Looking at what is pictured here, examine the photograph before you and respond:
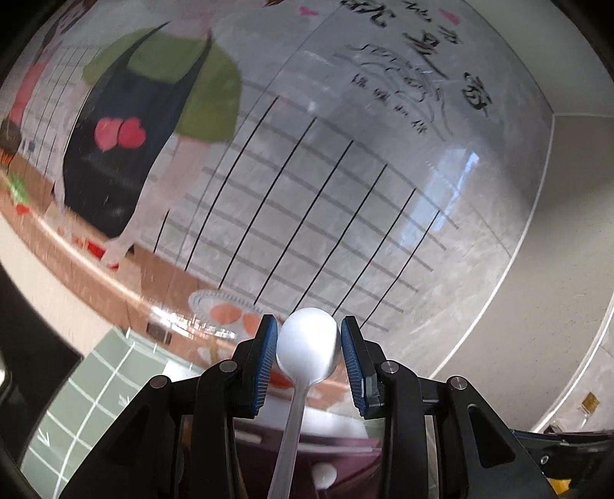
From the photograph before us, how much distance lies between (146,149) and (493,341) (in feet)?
1.607

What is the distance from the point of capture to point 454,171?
0.708 ft

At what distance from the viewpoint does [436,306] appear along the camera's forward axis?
27.0 cm

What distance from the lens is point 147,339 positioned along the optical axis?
0.730 feet

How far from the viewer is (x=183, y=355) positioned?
0.234 metres

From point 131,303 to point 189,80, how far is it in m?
0.245

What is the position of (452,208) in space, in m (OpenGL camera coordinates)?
(0.166, 0.059, -0.230)

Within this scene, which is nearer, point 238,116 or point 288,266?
point 238,116

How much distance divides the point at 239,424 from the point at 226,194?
0.612 feet

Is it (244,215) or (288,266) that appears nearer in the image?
(244,215)

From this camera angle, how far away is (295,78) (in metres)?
0.172

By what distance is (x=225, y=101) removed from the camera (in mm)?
172

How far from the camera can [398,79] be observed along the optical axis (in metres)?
0.178

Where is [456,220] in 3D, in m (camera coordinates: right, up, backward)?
(0.175, 0.046, -0.235)

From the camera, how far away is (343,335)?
0.112m

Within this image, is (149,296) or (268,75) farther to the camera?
(149,296)

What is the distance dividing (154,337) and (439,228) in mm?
352

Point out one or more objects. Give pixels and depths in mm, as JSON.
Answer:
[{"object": "steel spoon", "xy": [307, 345], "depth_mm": 110}, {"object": "dark purple utensil holder", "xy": [345, 456], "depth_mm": 132}]
